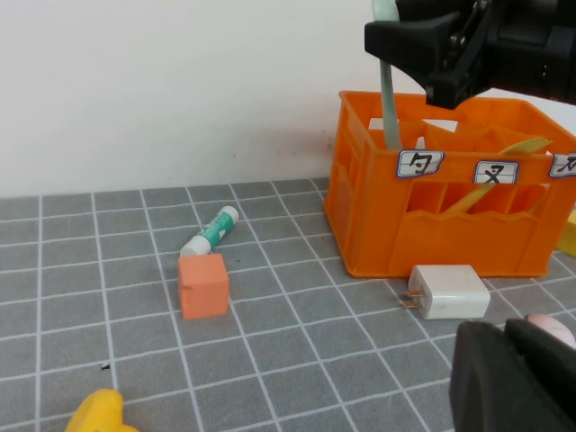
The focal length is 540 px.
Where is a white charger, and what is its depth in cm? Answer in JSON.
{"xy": [445, 292], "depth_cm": 46.0}
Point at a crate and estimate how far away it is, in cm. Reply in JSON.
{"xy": [391, 224], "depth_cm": 48.1}
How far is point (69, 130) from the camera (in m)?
0.569
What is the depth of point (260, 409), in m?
0.379
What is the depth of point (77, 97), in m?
0.553
